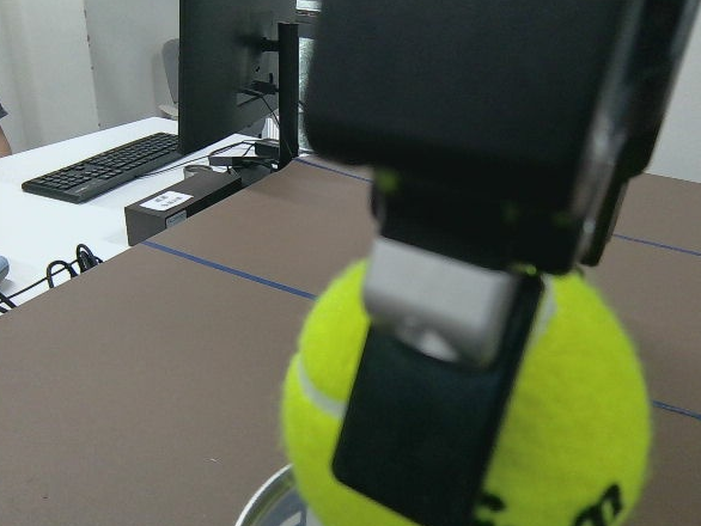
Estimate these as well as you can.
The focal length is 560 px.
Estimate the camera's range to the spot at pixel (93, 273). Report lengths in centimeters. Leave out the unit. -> 63.7
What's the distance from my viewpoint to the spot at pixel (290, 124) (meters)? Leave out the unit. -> 1.140
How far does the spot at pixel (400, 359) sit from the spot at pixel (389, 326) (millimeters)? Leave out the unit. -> 5
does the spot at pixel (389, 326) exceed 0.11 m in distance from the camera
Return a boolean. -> False
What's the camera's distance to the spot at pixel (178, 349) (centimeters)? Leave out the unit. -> 52.9
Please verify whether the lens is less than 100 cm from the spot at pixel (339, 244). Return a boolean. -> True
